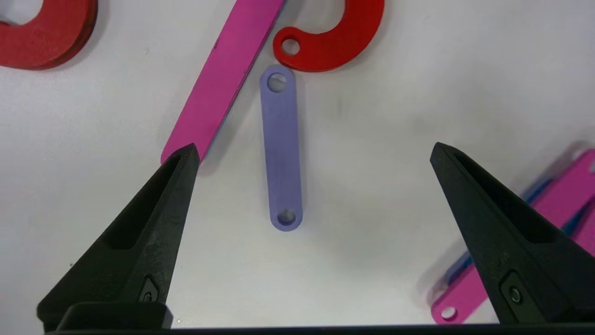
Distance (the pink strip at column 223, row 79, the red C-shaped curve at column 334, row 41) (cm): 5.9
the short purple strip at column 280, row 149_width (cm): 1.9
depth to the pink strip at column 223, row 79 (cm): 15.0
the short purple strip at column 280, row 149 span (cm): 8.9
